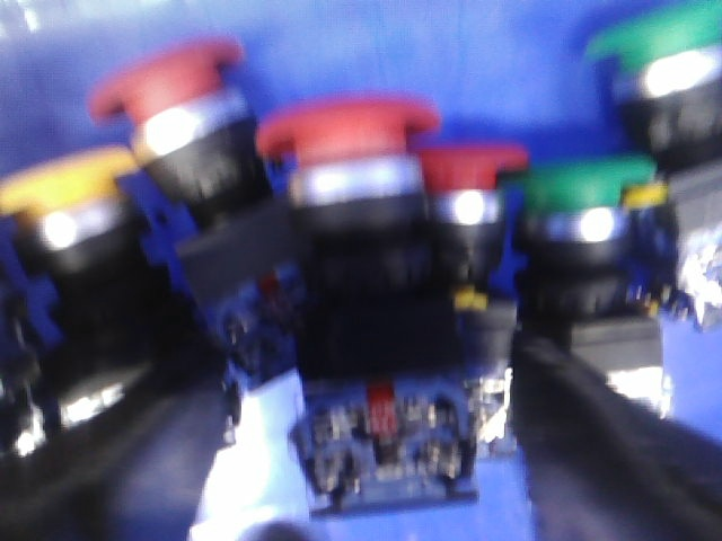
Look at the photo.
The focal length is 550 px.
Q: the camera and the point at (x=627, y=125) less than 30 centimeters apart?
(a) No
(b) Yes
A: b
Q: Could you work out the distance between the point at (x=627, y=125) and the point at (x=650, y=86) in centimetres?
A: 1.1 centimeters
Q: Estimate the camera's range to the point at (x=196, y=417).
(a) 86.9 centimeters
(b) 42.1 centimeters
(c) 9.9 centimeters
(d) 20.4 centimeters
A: c
Q: What's the depth of the point at (x=600, y=189) in this frame?
(a) 63.8 centimeters
(b) 29.2 centimeters
(c) 13.4 centimeters
(d) 6.1 centimeters
A: c
Q: Given 30 centimeters, is the point at (x=650, y=86) nearer the camera than that?
(a) Yes
(b) No
A: a
